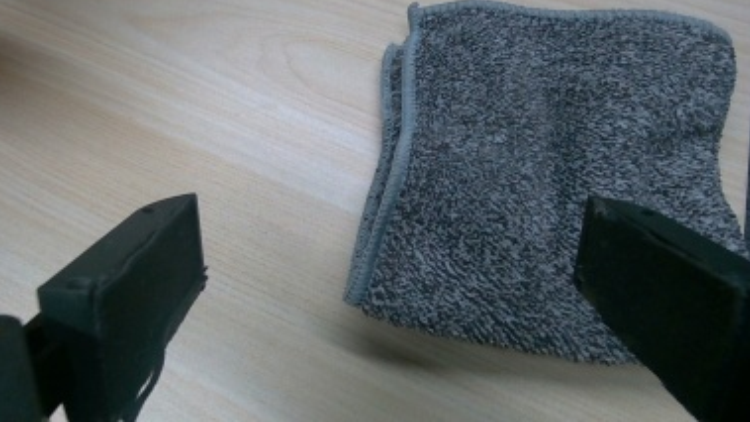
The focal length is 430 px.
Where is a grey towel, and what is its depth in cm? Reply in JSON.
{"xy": [543, 173], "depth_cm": 16.0}
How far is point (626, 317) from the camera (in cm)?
7.3
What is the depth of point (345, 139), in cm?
19.3
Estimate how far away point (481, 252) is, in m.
0.143
